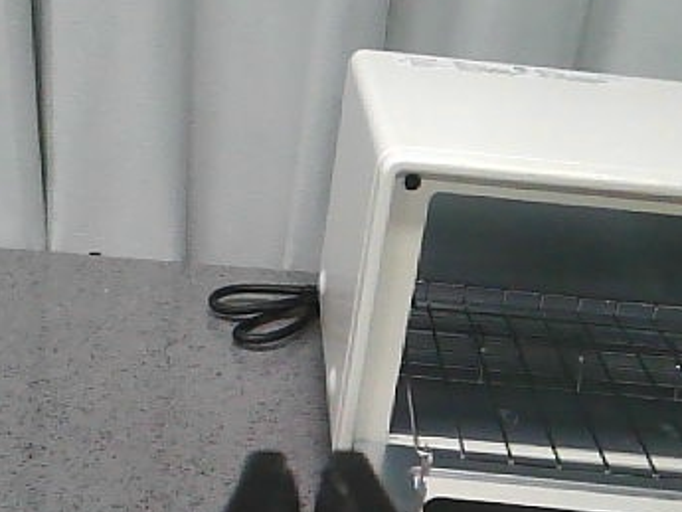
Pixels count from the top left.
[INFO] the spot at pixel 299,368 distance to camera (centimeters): 63.8
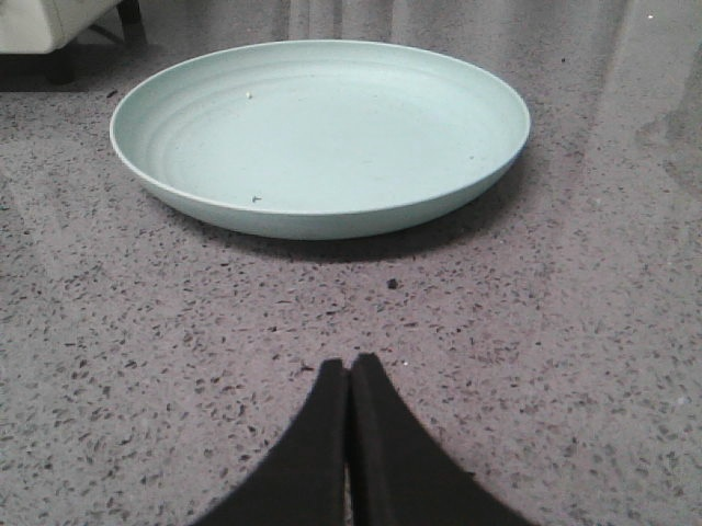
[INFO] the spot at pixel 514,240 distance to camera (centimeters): 22.2
